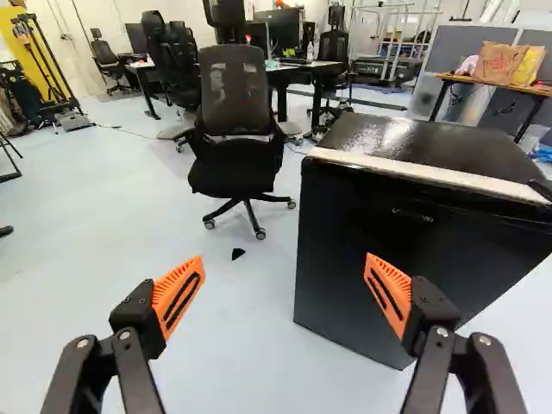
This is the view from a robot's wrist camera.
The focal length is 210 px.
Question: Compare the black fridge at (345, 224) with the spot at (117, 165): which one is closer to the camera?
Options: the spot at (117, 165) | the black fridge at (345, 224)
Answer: the black fridge at (345, 224)

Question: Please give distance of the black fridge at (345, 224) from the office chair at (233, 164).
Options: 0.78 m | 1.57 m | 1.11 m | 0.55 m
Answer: 0.78 m

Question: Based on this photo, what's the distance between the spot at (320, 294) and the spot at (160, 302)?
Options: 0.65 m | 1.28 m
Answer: 0.65 m

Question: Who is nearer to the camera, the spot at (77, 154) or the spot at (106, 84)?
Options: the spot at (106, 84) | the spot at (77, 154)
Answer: the spot at (77, 154)

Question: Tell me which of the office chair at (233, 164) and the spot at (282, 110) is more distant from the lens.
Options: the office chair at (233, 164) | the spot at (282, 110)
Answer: the spot at (282, 110)

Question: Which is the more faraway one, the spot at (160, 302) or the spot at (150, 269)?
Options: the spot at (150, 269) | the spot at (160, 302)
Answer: the spot at (150, 269)

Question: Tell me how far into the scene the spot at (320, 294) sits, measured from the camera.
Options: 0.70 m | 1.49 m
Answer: 0.70 m

